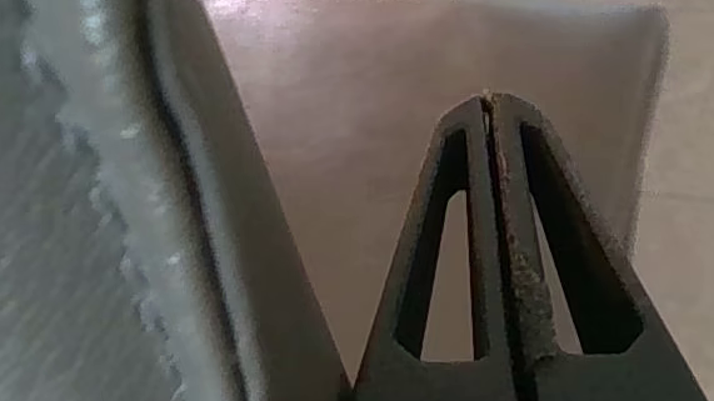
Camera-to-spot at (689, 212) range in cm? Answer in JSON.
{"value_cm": 110.8}
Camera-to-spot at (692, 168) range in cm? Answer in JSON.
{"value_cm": 117.9}
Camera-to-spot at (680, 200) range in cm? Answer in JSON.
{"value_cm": 113.2}
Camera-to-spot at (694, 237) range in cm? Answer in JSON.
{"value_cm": 107.4}
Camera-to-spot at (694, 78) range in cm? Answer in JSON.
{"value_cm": 134.4}
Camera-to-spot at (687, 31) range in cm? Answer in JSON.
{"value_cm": 144.7}
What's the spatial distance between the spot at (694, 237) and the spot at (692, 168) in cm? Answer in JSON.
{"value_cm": 15.2}
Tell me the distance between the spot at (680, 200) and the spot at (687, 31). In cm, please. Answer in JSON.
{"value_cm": 47.4}
